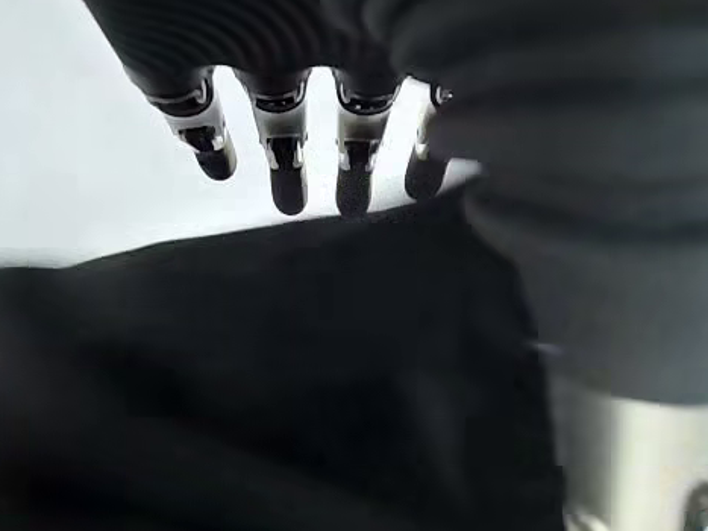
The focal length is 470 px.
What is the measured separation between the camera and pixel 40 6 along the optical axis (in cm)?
48.6

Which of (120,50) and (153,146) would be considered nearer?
(120,50)

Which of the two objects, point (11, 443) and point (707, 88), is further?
point (11, 443)

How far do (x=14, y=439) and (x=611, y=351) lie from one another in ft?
0.65

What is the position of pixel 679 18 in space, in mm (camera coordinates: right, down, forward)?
(41, -31, 63)

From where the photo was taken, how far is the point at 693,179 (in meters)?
0.08

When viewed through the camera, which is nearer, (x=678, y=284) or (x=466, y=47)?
(x=466, y=47)

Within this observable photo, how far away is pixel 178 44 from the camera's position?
3.66 inches

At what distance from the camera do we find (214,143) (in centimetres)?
17.0

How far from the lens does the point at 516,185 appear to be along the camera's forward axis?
75 mm

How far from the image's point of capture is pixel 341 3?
66 mm

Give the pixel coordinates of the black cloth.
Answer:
(244, 398)

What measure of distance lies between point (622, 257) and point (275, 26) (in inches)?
3.01

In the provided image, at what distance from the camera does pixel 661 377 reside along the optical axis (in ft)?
0.35

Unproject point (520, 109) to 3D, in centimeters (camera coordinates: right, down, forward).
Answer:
(2.2, -2.1, 6.5)

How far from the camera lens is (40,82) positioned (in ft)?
1.55

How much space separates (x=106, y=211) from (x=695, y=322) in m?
0.50
